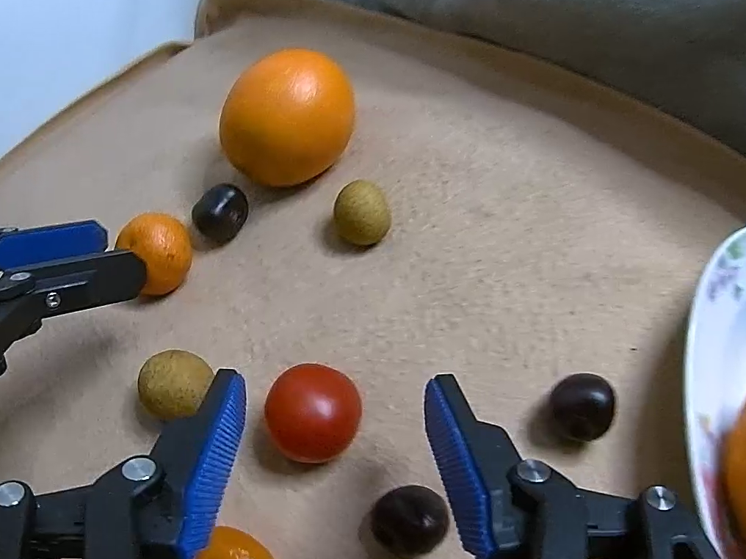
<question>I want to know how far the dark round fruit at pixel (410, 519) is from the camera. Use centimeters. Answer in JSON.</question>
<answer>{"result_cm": 11.4}</answer>
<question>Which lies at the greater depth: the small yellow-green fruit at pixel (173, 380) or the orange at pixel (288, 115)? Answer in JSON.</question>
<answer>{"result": "orange"}</answer>
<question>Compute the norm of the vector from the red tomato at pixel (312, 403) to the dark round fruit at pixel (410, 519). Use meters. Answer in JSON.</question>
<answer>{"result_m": 0.046}</answer>
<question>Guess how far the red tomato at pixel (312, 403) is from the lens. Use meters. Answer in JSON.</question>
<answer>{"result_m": 0.133}</answer>
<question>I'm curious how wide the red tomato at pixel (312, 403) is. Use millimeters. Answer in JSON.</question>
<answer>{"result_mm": 30}</answer>
